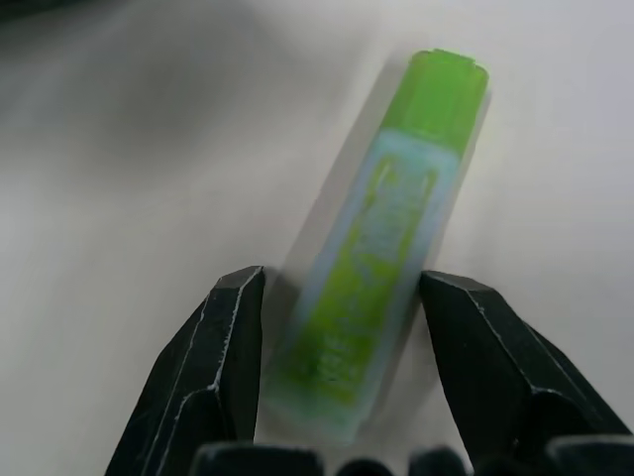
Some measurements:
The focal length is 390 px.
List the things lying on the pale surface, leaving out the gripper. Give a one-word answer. Tube
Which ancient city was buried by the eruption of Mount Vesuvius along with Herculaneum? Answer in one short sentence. The city was Pompeii.
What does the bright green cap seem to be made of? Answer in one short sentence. It seems to be made of plastic.
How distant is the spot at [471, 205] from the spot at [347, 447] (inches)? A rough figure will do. 3in.
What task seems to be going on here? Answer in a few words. Grasping a green-capped tube
